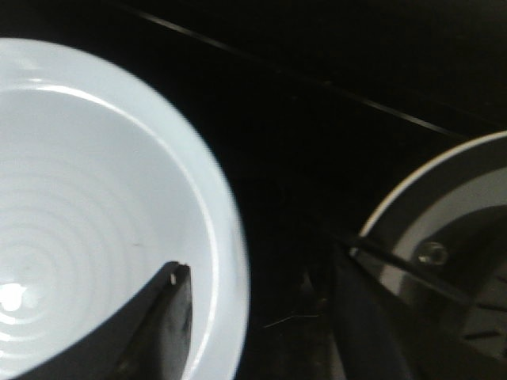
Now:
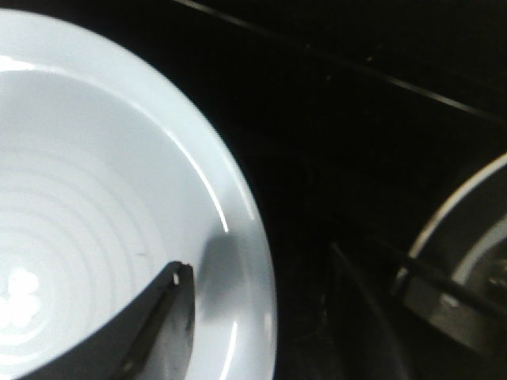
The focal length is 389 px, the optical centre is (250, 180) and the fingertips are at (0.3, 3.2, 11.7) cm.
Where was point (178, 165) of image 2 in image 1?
[171, 171]
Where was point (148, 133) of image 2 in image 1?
[144, 142]
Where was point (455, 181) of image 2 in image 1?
[393, 181]
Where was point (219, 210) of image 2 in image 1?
[206, 210]
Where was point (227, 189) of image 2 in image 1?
[213, 192]
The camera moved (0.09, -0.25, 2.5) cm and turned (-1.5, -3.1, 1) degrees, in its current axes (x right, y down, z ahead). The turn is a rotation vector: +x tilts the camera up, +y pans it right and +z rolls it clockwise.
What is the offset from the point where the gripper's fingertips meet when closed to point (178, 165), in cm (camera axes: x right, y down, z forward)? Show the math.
In image 1: (171, 171)
Lens distortion: small
Corrected for the turn = (171, 171) rotated by (1.5, 3.1, -1) degrees = (192, 162)
Disparity in x = 192 - 178 = 14 px
Pixels from centre = 192 - 250 = -58 px
Depth = (focal length · move right - pixels from centre · move ahead) / disparity = (389 · 0.09 - (-58) · 2.5) / 14 = (35.01 - (-145)) / 14 = 180.01 / 14 = 12.9 cm
Right of the camera = (x - centre x) · depth / focal length = (178 - 250) · 12.9 / 389 = -2.4 cm
Down from the camera = (y - centre y) · depth / focal length = (165 - 180) · 12.9 / 389 = -0.5 cm
From the fingertips = (right, down, depth) - fingertips = (-2.4, -0.5, 12.9) - (0.3, 3.2, 11.7) = (-2.7, -3.7, 1.2) cm
Would closing now pinch that exact spot? no
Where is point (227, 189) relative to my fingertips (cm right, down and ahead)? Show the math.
In image 1: (213, 192)
Lens distortion: small
Corrected for the turn = (213, 192) rotated by (1.5, 3.1, -1) degrees = (234, 182)
Disparity in x = 234 - 227 = 7 px, too small to triangulate
Depth ≈ 11.8 cm
Right of the camera = (x - centre x) · depth / focal length = (227 - 250) · 11.8 / 389 = -0.7 cm
Down from the camera = (y - centre y) · depth / focal length = (189 - 180) · 11.8 / 389 = 0.3 cm
From the fingertips = (right, down, depth) - fingertips = (-0.7, 0.3, 11.8) - (0.3, 3.2, 11.7) = (-1.0, -2.9, 0.1) cm
Would closing now pinch that exact spot? no
